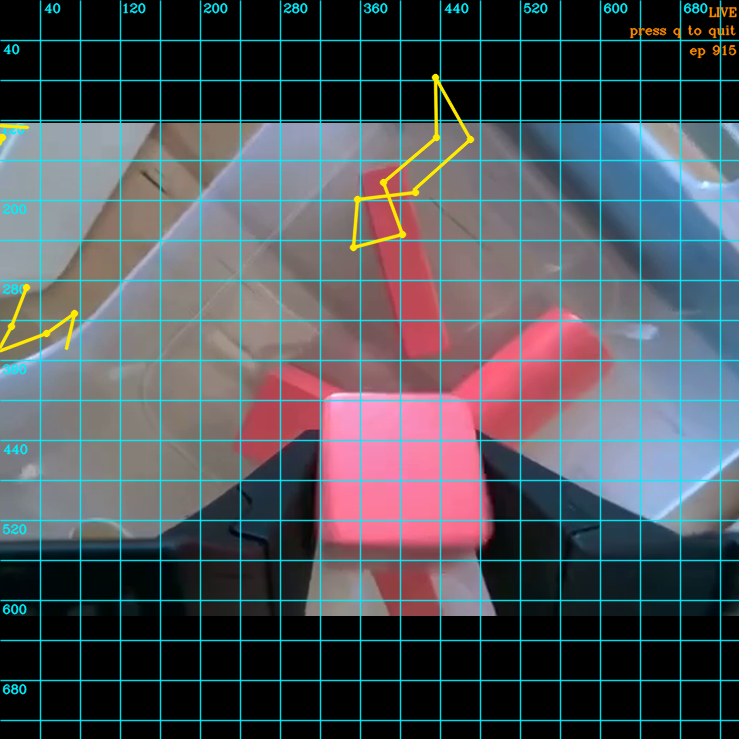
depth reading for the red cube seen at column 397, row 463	8.4 centimetres
